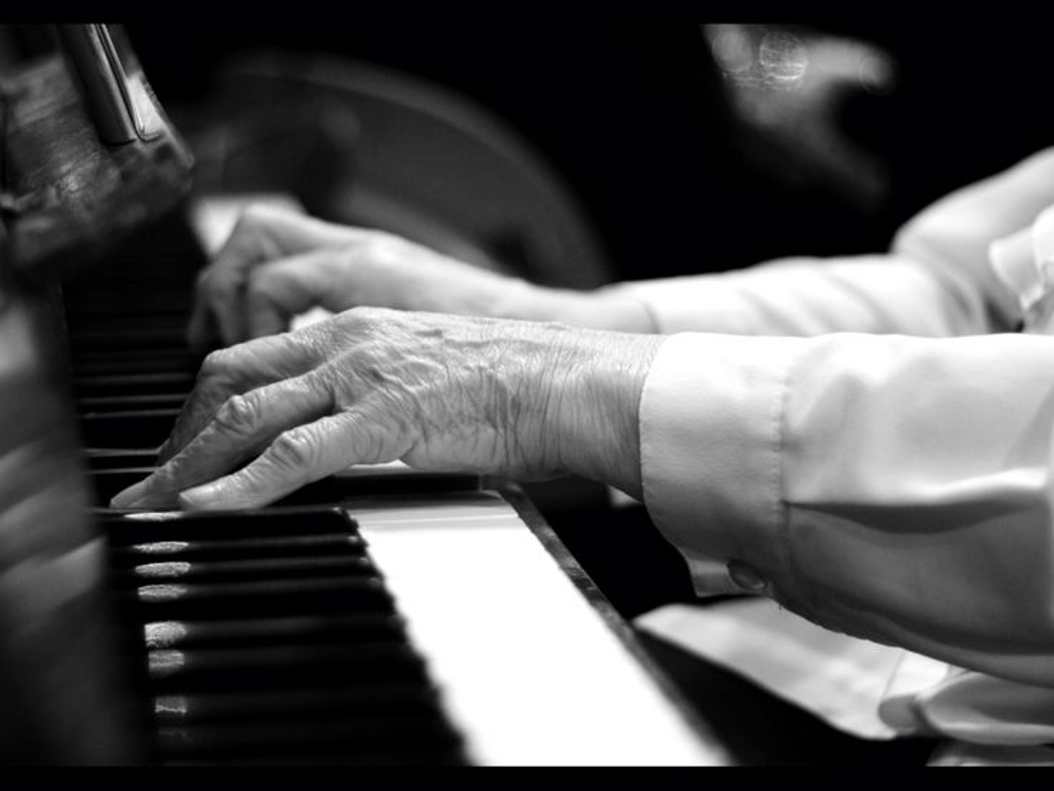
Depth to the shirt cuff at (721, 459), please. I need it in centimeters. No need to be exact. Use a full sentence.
The distance between the lens and the shirt cuff at (721, 459) is 73 cm.
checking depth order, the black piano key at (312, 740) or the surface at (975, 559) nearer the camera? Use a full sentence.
Looking at the black piano key at (312, 740) and the surface at (975, 559), the camera sits closer to the black piano key at (312, 740).
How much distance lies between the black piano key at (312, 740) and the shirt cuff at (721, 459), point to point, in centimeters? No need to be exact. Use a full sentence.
A straight line from the black piano key at (312, 740) to the shirt cuff at (721, 459) would be 23 cm long.
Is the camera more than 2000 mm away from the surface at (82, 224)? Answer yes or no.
no
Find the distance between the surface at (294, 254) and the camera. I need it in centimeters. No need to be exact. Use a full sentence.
The surface at (294, 254) lies at roughly 93 cm from the camera.
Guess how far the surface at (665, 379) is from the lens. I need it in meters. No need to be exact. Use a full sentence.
From the lens, the surface at (665, 379) is about 0.73 m away.
